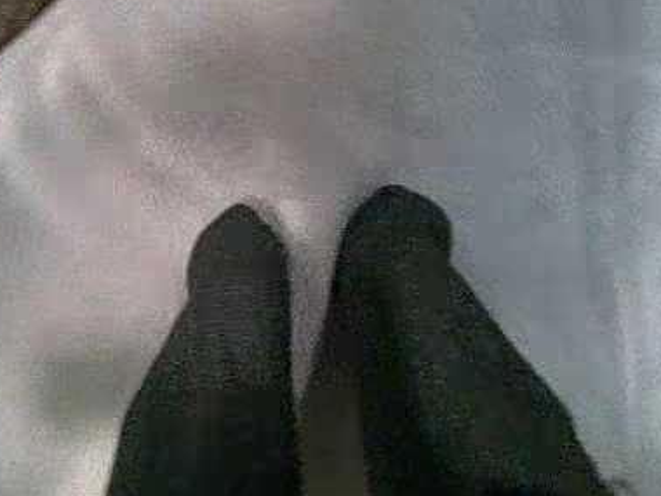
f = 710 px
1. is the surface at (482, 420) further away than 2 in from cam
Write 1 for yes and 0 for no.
1
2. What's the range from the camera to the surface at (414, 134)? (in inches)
4.1 in.
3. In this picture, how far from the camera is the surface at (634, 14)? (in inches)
4.7 in.
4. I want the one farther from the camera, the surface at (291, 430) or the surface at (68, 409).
The surface at (68, 409).
